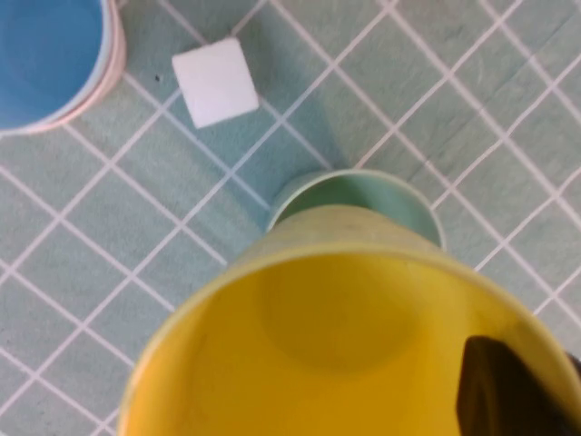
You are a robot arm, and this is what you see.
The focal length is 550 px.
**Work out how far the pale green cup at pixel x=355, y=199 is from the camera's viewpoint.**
It's about 28 cm away.

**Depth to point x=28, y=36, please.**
Around 25 cm.

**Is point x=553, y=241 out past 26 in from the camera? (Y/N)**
N.

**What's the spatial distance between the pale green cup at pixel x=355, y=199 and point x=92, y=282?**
Looks like 15 cm.

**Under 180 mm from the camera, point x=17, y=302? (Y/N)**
N.

